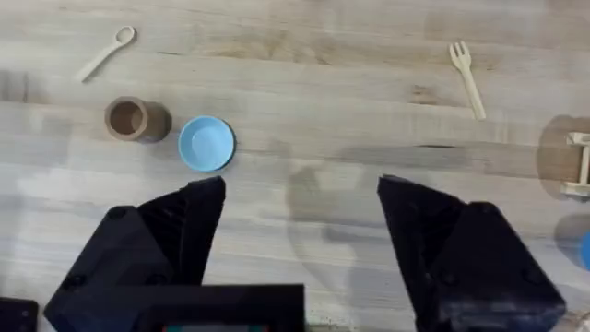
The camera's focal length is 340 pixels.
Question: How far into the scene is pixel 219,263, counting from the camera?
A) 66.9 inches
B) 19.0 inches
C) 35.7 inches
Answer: B) 19.0 inches

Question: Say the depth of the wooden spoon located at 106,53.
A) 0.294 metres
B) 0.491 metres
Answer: B) 0.491 metres

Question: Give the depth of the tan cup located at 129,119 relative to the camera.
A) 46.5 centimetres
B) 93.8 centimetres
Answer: A) 46.5 centimetres

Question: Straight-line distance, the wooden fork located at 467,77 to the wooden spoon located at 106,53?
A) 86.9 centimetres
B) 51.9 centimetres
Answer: B) 51.9 centimetres

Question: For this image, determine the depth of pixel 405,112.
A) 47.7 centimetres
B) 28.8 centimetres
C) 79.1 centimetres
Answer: A) 47.7 centimetres

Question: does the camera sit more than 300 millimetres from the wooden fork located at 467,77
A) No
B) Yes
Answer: B) Yes

